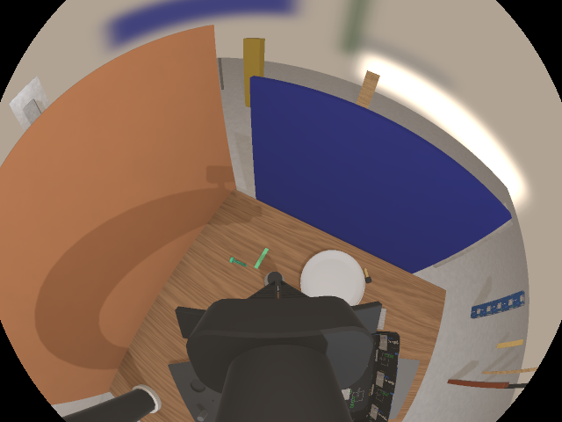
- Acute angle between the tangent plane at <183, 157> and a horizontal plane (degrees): 90 deg
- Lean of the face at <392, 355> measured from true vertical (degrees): 0 deg
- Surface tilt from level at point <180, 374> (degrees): 0 deg
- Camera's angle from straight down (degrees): 31 deg
